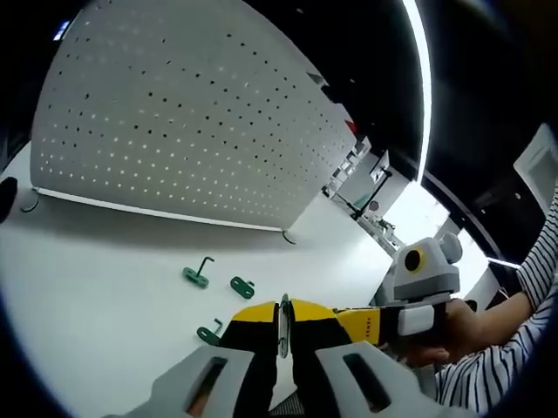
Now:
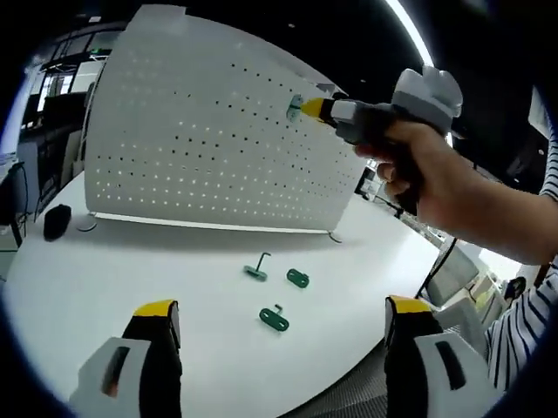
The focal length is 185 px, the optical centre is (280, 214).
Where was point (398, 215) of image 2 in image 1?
[355, 217]
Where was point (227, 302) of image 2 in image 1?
[163, 314]
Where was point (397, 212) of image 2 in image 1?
[354, 214]
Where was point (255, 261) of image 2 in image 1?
[198, 264]
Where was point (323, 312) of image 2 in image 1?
hidden
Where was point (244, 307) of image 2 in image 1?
[181, 321]
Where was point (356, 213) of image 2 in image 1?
[313, 211]
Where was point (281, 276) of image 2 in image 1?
[224, 283]
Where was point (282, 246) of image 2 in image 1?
[230, 244]
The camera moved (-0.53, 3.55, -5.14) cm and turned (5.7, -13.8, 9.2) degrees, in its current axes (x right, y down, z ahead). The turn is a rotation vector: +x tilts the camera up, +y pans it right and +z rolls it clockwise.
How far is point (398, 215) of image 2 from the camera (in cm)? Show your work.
Same point in image 1: (355, 217)
Lens distortion: too large to triangulate
Depth ≈ 186.3 cm
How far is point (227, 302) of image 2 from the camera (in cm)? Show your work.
Same point in image 1: (163, 314)
Lens distortion: too large to triangulate
Depth ≈ 24.0 cm
